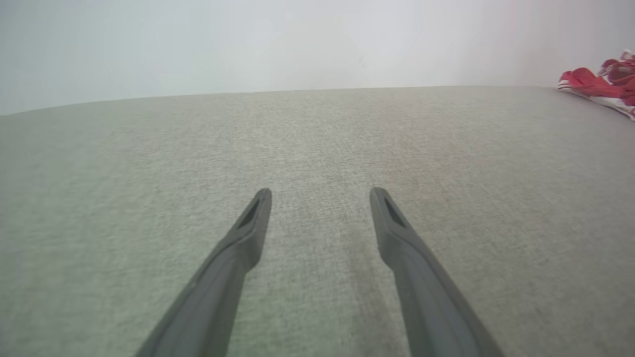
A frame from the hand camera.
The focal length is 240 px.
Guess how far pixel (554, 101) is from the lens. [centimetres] 33.6
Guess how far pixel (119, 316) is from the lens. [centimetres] 9.7
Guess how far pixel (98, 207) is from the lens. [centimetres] 13.7
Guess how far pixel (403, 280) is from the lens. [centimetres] 7.5
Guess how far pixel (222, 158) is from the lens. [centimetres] 17.4
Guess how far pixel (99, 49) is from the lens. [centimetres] 38.0
